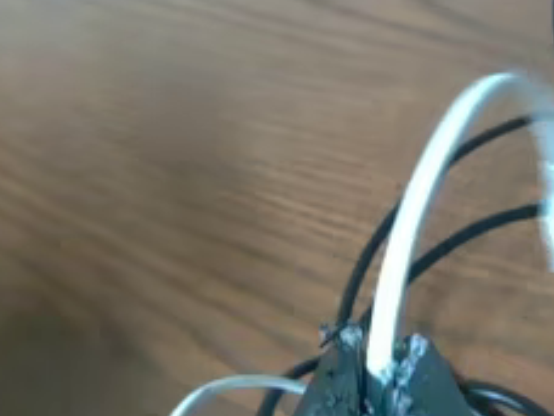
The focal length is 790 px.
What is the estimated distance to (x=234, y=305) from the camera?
339 mm

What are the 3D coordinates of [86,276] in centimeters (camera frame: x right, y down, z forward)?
(-8.5, 3.0, 37.7)

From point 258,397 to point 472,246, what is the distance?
103mm

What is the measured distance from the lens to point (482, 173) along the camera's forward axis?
13.36 inches

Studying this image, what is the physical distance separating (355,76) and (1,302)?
0.656 feet

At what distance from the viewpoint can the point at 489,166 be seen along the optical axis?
0.340 meters

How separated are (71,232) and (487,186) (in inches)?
7.85

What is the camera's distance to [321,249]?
34.2cm

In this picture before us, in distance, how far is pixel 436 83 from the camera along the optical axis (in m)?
0.381

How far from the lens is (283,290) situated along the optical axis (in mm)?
337

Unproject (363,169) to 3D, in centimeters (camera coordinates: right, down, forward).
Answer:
(4.1, -1.8, 36.3)

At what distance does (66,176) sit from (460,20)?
0.221m

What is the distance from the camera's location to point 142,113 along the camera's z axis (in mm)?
435

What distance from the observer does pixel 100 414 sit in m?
0.329

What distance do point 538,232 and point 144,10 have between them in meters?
0.297

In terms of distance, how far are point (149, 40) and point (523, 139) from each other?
240mm

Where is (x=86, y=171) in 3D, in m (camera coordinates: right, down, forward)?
(-0.097, -0.020, 0.421)

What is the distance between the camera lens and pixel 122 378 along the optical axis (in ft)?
1.101
